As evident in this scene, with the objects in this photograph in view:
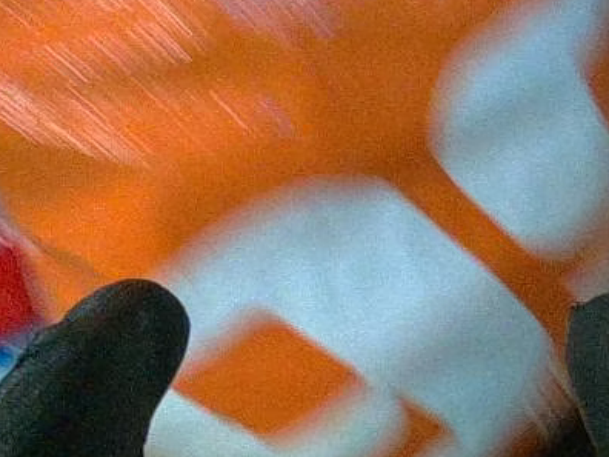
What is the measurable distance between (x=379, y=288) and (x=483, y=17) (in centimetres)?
11.6

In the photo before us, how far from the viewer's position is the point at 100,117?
0.230 meters

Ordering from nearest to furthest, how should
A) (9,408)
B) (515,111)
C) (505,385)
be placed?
(9,408) < (515,111) < (505,385)

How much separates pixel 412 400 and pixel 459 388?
0.097 ft

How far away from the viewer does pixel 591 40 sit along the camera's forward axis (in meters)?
0.277

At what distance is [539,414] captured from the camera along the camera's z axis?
14.68 inches

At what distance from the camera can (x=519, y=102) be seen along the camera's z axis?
0.266 metres

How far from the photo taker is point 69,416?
6.6 cm

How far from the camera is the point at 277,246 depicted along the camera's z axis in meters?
0.249

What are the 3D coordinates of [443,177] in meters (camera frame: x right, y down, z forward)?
(0.059, -0.021, 0.264)

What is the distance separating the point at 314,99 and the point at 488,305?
142mm

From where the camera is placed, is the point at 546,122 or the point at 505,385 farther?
the point at 505,385

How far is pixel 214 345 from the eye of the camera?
0.865ft

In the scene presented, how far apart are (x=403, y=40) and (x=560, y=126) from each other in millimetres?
97

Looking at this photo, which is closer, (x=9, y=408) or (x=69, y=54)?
(x=9, y=408)

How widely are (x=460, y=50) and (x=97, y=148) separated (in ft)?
0.466

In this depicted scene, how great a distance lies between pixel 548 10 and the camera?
0.256 metres

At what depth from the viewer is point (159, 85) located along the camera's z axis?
0.223 meters

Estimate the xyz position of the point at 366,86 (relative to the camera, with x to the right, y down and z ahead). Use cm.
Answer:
(2.3, -5.2, 23.5)

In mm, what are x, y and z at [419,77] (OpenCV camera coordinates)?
(44, -57, 241)

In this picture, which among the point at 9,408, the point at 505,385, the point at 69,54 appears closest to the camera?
the point at 9,408

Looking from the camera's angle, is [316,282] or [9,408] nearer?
[9,408]

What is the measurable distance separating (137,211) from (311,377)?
105mm
